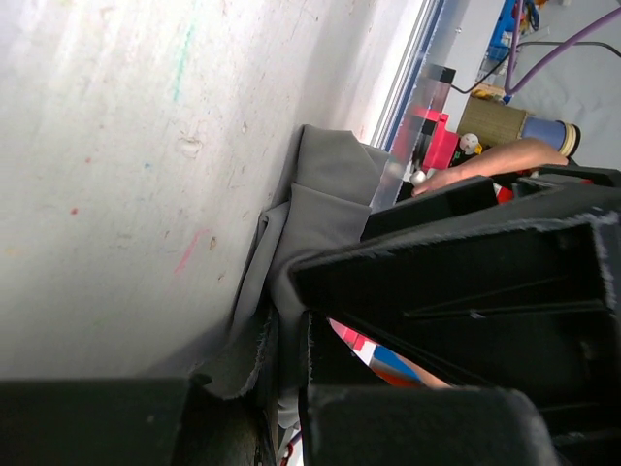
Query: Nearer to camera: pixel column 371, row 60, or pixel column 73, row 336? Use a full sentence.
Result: Out of pixel column 371, row 60 and pixel column 73, row 336, closest to the camera is pixel column 73, row 336.
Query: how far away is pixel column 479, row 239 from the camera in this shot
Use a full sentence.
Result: The range from the camera to pixel column 479, row 239 is 9.7 cm.
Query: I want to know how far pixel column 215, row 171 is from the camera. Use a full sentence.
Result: From where the picture was taken, pixel column 215, row 171 is about 8.0 cm away.
